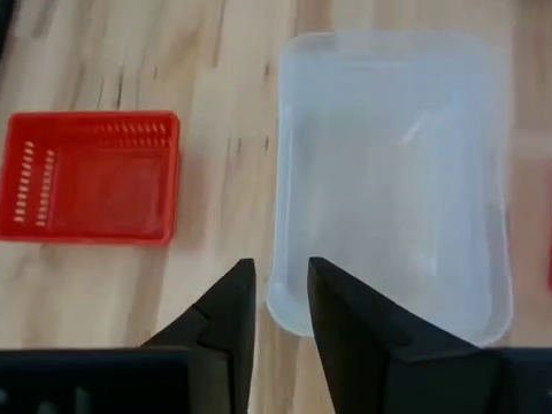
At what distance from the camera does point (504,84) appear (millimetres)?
380 millimetres
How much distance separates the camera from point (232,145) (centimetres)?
37.1 centimetres
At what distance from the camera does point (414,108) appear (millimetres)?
375 millimetres
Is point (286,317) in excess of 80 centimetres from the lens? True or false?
false
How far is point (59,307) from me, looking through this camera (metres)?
0.339 metres
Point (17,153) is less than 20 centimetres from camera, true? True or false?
false
